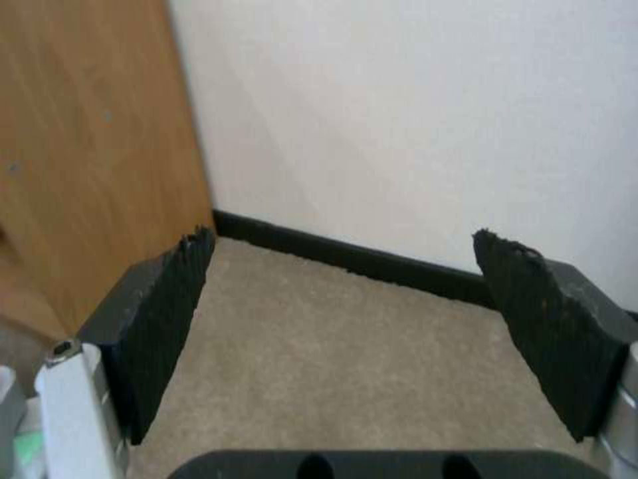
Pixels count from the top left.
Identify the one closer to the camera: point (533, 202) or point (501, 329). point (533, 202)
Identify the one closer to the camera: point (15, 134) or point (118, 28). point (15, 134)
Identify the one closer to the camera: point (85, 246) or point (338, 270). point (85, 246)
What distance is there between point (85, 246) and point (338, 270)? 430 mm
Along the viewing direction, how far away is point (357, 136)? 515 mm
Can you estimate how far point (118, 28) is from point (501, 329)? 706 mm
Give an estimate of the distance between point (533, 202) and point (357, 136). 263 mm
